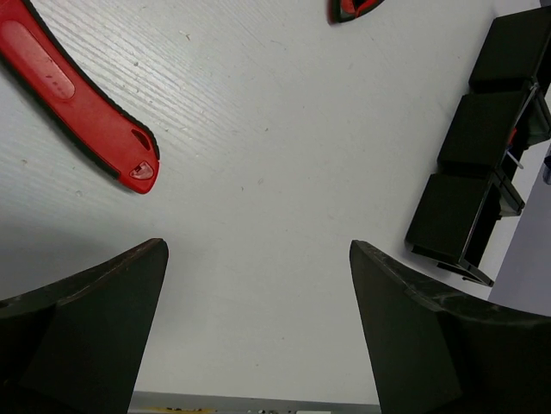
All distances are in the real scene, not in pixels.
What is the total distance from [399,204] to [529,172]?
44.6 centimetres

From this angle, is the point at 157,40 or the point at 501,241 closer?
the point at 157,40

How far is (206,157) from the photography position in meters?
0.27

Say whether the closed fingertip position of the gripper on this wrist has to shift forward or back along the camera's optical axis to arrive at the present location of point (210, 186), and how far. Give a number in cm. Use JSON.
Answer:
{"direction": "forward", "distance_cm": 12.6}

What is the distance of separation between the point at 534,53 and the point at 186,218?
0.46 m

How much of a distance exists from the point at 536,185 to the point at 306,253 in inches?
28.68

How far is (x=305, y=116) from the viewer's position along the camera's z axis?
31.6cm

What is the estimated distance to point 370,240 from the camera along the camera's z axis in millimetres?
416

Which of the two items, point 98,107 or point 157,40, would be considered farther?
point 157,40

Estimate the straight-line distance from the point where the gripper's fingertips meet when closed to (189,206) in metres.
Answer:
0.13

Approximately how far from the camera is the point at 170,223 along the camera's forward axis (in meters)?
0.26

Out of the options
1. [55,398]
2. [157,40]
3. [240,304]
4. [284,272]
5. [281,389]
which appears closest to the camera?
[55,398]

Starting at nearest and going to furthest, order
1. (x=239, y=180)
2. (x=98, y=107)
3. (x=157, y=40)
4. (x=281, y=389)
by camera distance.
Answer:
(x=98, y=107), (x=157, y=40), (x=239, y=180), (x=281, y=389)

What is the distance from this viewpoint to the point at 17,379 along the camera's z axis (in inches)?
2.60

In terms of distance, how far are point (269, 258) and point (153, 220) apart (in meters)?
0.12

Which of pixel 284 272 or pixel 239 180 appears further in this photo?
pixel 284 272

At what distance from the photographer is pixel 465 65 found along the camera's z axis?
0.46m

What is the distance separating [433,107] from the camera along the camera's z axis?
43.5cm

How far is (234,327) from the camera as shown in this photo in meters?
0.32

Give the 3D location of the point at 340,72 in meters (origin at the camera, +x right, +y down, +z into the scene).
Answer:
(0.070, -0.134, 0.330)

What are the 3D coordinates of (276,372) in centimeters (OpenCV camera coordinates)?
(0.8, 17.7, 36.8)

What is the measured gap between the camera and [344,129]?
13.77 inches

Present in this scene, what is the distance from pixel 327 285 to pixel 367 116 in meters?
0.19

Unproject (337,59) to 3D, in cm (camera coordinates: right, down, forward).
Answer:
(6.6, -14.5, 32.4)

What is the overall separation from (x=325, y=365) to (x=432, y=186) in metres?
0.27

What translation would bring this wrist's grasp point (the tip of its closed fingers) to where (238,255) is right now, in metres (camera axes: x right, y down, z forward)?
(-0.023, 0.024, 0.156)

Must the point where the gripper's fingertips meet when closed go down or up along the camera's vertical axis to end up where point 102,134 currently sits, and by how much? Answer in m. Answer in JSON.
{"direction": "up", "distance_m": 0.063}
